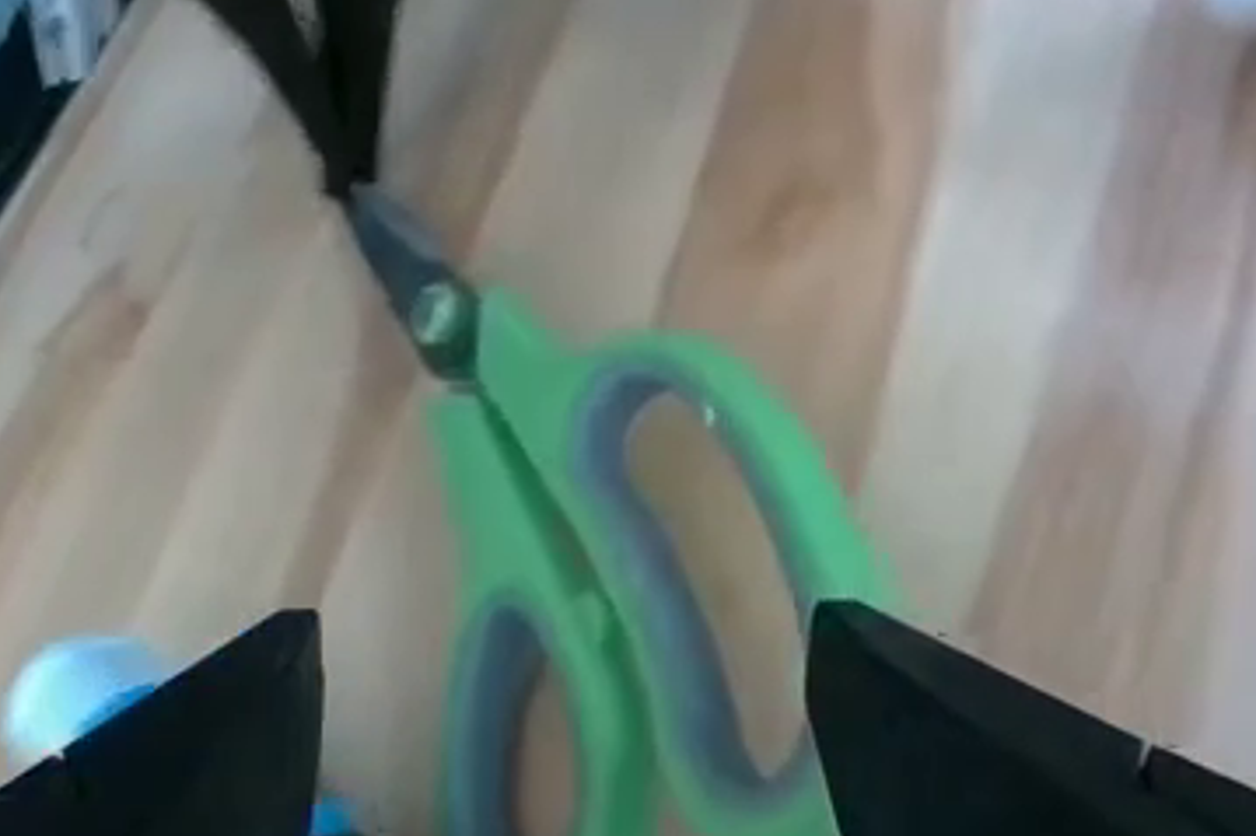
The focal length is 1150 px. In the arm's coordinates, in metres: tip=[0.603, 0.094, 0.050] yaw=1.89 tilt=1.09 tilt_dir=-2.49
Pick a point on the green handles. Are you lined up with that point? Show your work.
Green handles: pixel (718, 554)
Spot straight below the gripper: (754, 800)
Gap right in the picture ≈ -0.001 m
Gap up in the picture ≈ 0.037 m
Picture right, in the arm's axes = (cos(yaw), sin(yaw)) = (cos(1.89), sin(1.89)) = (-0.314, 0.949)
Picture up, in the arm's axes = (-sin(yaw), cos(yaw)) = (-0.949, -0.314)
Move = gap right × picture right + gap up × picture up = -0.001 × (-0.314, 0.949) + 0.037 × (-0.949, -0.314) = (-0.035, -0.013) m
Goal = tip + move = (0.603, 0.094) + (-0.035, -0.013) = (0.568, 0.081) m
Length of the move = √((-0.035)² + (-0.013)²) = 0.037 m
Lined up (within 0.02 m)? 0.037 ≥ 0.02, so no
